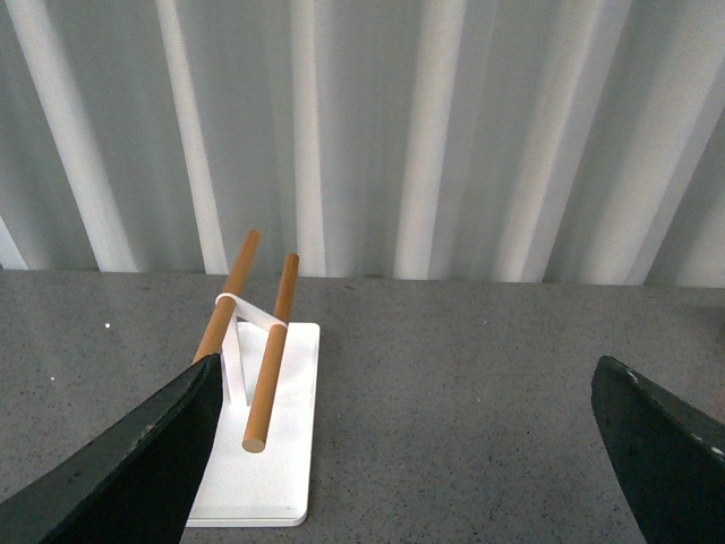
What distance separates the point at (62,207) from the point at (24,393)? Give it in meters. Around 0.30 meters
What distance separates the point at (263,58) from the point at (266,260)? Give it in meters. Around 0.29 meters
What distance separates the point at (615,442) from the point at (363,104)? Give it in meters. Around 0.53 meters
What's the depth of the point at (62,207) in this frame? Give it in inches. Around 25 inches
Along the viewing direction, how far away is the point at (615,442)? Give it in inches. Around 4 inches
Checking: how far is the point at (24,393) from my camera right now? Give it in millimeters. Around 453 millimeters
